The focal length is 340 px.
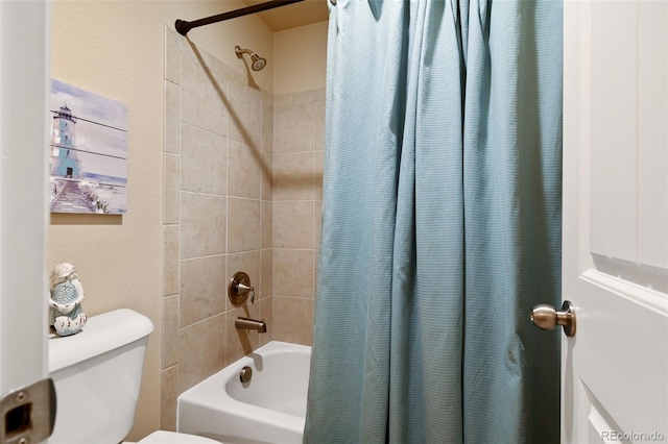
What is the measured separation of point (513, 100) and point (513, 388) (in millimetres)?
720

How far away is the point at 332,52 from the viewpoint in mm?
1174

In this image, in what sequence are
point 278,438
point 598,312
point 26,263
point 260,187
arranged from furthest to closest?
point 260,187
point 278,438
point 598,312
point 26,263

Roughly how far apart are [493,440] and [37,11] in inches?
45.8

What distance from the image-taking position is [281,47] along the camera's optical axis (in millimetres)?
1987

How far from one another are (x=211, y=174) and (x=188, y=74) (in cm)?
41

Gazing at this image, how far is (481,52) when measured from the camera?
937 millimetres

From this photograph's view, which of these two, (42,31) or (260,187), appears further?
(260,187)

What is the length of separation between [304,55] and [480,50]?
4.08 ft

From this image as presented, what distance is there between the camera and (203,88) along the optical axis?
1.43m

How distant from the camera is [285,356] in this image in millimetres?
1872

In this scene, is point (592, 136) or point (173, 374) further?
point (173, 374)

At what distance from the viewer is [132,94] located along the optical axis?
44.6 inches

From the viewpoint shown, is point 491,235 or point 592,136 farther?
point 491,235

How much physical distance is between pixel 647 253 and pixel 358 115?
2.85 ft

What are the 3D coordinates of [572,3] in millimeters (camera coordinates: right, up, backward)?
(418, 383, -593)

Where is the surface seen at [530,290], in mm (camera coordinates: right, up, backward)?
(537, -187, -923)

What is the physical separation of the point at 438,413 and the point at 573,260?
0.55 metres

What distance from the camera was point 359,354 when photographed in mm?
1072

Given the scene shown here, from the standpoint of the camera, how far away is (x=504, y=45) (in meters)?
0.88

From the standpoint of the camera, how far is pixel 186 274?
136 cm

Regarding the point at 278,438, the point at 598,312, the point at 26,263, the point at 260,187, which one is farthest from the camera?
the point at 260,187

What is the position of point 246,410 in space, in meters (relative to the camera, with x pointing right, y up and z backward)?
(-0.32, -0.70, -1.26)
